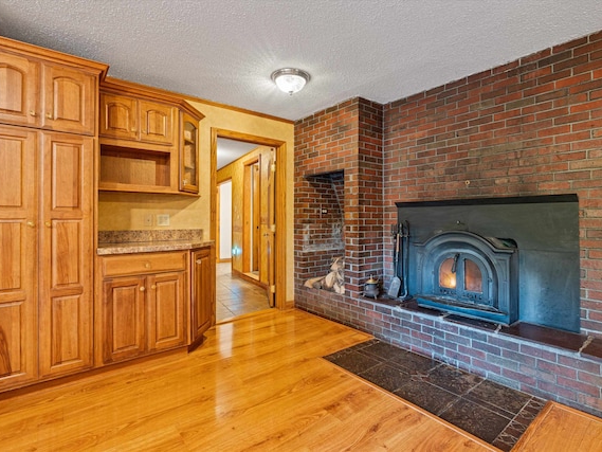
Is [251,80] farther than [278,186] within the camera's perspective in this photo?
No

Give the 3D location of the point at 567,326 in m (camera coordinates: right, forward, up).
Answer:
(1.89, 2.17, -0.71)

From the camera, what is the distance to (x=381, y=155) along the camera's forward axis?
3.44m

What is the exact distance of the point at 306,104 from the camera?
11.4 ft

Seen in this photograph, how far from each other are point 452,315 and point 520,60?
6.84 feet

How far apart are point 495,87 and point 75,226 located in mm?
3374

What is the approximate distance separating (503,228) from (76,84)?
3.34 meters

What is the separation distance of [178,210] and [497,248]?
9.61 feet

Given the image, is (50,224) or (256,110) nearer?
(50,224)

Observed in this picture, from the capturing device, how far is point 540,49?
2.27m

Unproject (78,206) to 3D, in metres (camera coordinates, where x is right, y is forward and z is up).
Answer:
(-1.52, 2.18, 0.13)

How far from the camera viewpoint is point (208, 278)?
3.08 m

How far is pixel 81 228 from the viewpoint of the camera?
7.18 ft

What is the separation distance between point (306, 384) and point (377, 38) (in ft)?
8.07

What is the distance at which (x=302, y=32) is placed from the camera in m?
2.13

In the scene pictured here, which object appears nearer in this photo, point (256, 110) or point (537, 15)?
point (537, 15)

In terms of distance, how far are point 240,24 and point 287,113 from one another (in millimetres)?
1765

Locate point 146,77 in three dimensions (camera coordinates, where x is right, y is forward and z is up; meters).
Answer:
(-1.39, 2.84, 1.33)

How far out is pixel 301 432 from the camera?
5.45 feet

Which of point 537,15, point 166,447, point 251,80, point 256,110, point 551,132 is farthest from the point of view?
point 256,110

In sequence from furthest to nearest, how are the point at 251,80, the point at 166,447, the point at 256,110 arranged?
1. the point at 256,110
2. the point at 251,80
3. the point at 166,447

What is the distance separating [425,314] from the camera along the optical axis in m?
2.59

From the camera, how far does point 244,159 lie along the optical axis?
5964 millimetres
